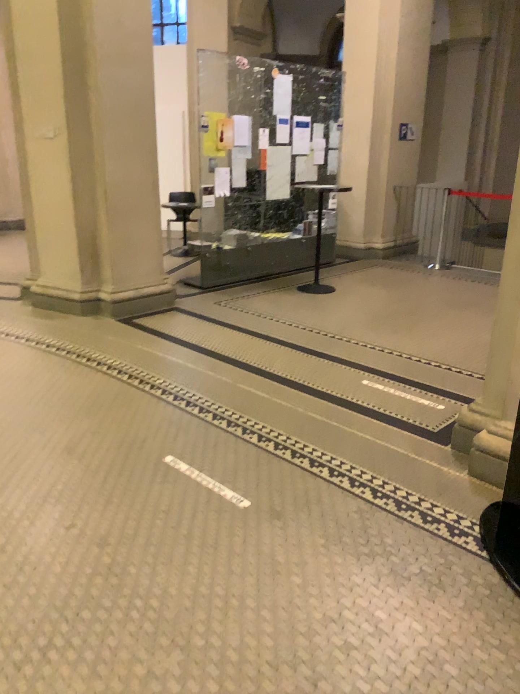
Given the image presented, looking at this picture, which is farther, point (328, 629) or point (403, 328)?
point (403, 328)

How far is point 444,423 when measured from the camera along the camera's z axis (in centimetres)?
328

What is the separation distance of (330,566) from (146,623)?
0.70 meters

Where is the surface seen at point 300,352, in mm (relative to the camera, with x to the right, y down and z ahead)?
(321, 100, 4438)

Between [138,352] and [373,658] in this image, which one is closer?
[373,658]

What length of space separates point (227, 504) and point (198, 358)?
1.89 metres

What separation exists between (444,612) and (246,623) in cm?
67

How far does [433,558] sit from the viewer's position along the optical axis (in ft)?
7.27

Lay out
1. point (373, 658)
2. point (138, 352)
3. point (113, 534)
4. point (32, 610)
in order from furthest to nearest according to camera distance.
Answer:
1. point (138, 352)
2. point (113, 534)
3. point (32, 610)
4. point (373, 658)

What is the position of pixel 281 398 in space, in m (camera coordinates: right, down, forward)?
(0.14, 0.37, 3.65)

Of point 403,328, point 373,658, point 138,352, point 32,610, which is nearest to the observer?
point 373,658

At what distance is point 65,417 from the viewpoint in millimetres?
3320

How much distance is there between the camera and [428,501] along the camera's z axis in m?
2.57

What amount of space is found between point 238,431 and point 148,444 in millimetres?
500

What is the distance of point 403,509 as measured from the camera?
8.25 ft

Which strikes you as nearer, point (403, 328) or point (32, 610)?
point (32, 610)

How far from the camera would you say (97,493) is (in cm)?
260

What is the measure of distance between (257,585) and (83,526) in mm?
785

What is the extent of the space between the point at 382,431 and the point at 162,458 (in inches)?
47.8

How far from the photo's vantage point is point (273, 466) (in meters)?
2.86

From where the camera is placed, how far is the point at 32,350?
4.36 m

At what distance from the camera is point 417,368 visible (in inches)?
161

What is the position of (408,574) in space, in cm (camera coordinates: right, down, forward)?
(55, 87, 213)
